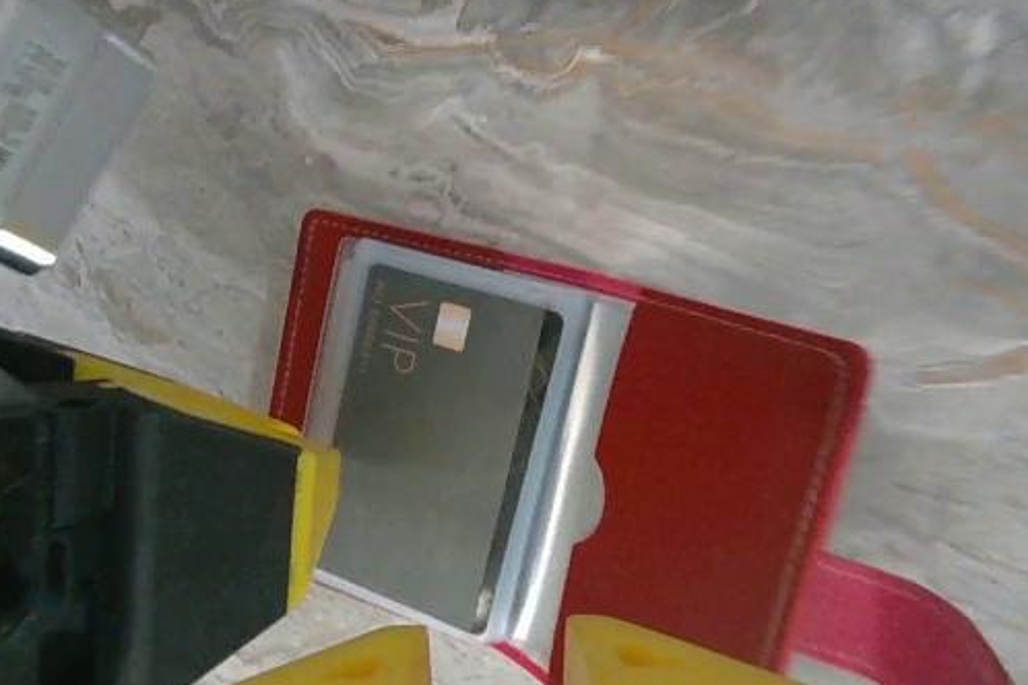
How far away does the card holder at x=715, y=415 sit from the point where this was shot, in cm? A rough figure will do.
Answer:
18cm
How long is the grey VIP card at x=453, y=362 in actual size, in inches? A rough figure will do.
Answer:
3in
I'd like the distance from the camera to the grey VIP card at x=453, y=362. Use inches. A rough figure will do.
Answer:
8in
